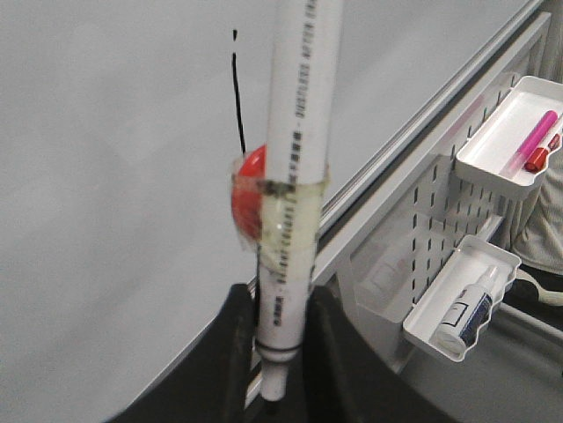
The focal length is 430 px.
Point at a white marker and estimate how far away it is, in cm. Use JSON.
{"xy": [308, 24], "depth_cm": 8.6}
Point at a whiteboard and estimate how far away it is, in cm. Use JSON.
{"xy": [121, 256], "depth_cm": 19.8}
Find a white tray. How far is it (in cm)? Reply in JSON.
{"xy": [486, 153], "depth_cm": 51.0}
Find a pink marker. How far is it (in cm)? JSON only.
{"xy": [546, 122], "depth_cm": 52.5}
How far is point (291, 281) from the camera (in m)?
0.105
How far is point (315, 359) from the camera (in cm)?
9.0
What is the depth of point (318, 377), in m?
0.086
